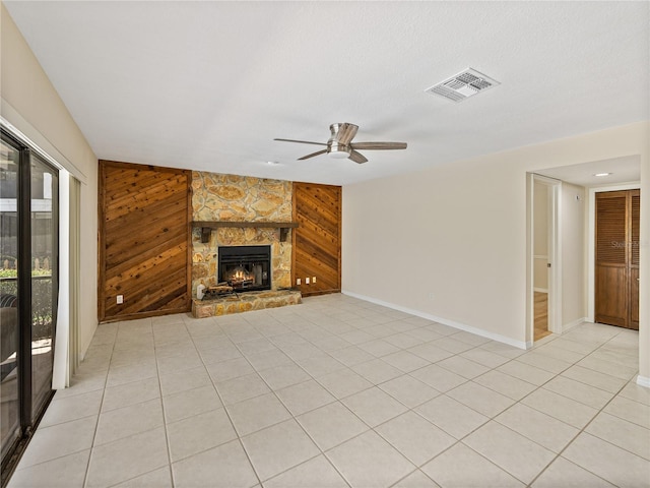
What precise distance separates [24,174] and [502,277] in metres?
4.88

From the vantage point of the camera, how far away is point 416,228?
5.19 m

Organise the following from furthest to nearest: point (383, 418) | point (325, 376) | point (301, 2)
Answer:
point (325, 376), point (383, 418), point (301, 2)

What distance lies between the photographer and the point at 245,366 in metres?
3.18

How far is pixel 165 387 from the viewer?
2730mm

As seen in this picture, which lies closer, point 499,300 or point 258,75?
point 258,75

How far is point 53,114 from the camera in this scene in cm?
224

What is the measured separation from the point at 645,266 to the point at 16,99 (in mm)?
4936

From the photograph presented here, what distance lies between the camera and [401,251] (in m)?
5.51

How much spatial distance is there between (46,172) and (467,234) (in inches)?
190

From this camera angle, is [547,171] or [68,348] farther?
[547,171]

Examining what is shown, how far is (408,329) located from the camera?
4402mm

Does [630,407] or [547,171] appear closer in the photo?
[630,407]

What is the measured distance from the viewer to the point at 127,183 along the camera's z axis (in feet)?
15.6

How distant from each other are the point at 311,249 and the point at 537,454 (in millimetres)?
5152

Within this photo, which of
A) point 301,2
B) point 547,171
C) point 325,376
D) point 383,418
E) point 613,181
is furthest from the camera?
point 613,181

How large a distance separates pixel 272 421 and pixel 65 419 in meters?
1.57

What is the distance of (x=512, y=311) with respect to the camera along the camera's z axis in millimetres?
3867

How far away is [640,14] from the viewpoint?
146 centimetres

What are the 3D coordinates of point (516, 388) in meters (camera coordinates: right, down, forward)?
(1.76, 1.33, 2.74)

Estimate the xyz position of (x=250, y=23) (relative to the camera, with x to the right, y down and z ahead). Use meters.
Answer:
(-0.39, -1.15, 1.56)

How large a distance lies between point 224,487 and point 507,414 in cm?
211

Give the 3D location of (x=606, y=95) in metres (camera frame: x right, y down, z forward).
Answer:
(2.18, -1.15, 2.30)
